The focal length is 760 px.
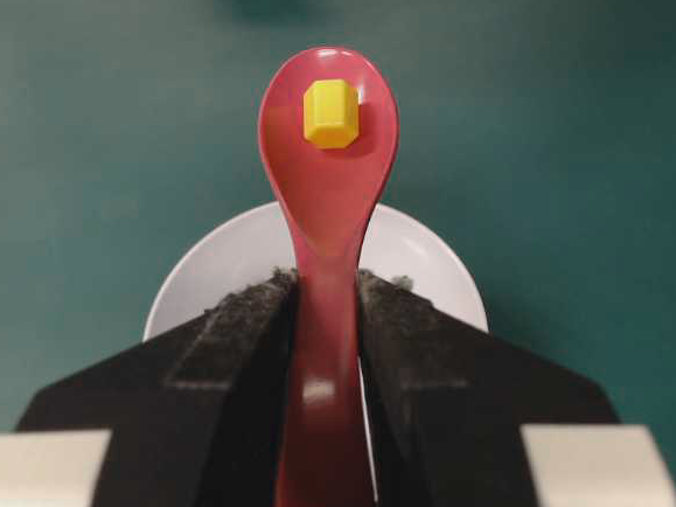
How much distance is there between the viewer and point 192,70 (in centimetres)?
53.7

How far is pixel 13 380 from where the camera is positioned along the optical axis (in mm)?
406

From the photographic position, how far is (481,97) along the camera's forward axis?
0.504 meters

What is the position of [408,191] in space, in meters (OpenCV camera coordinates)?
(0.043, -0.038, 0.463)

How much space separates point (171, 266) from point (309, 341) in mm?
298

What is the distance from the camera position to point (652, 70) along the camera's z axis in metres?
0.509

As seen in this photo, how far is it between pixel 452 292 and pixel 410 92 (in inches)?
7.97

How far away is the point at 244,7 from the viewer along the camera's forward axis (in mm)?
572

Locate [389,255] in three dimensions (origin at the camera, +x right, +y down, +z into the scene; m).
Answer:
(0.026, 0.001, 0.381)

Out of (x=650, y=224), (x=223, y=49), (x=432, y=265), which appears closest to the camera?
(x=432, y=265)

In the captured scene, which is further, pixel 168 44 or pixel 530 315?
pixel 168 44

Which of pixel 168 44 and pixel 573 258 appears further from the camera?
pixel 168 44

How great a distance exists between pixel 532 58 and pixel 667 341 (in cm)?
22.3

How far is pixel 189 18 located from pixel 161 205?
177 mm

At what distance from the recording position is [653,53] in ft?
1.700

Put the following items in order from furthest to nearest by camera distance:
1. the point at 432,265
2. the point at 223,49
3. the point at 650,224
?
the point at 223,49, the point at 650,224, the point at 432,265

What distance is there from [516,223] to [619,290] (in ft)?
0.226

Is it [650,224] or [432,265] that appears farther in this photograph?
[650,224]

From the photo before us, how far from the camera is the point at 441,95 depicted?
507 millimetres

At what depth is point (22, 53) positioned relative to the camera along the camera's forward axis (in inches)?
22.01

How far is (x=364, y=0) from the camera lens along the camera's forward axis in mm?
569

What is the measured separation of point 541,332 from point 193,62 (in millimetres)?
309

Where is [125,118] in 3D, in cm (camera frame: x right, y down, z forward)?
(-14.3, -9.1, 51.4)
